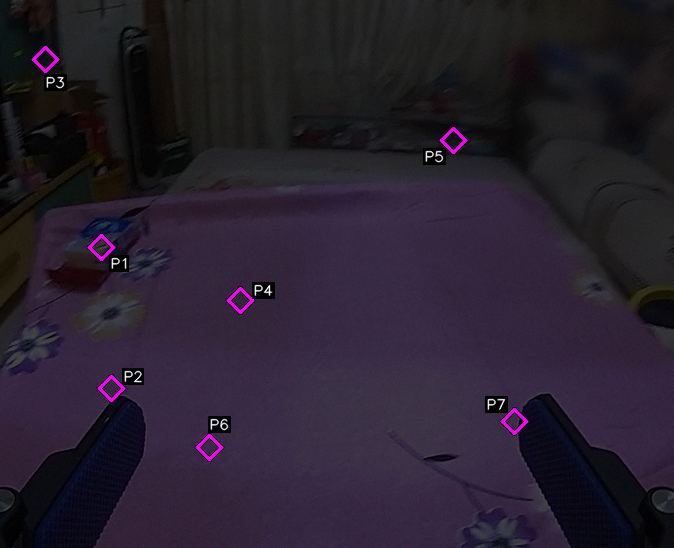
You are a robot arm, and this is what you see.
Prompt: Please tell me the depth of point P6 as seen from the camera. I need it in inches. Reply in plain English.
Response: 11 inches, roughly.

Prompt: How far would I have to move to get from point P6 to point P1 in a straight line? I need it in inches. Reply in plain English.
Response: ~10 inches

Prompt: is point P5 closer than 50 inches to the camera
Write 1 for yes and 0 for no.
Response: 0

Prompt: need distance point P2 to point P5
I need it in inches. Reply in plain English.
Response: About 101 inches.

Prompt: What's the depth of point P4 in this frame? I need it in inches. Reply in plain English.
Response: Point P4 sits about 16 inches away.

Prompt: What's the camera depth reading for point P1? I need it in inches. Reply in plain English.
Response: Close to 17 inches.

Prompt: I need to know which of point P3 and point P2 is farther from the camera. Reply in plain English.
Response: That would be point P3.

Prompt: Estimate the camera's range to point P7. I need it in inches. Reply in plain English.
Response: That's 12 inches.

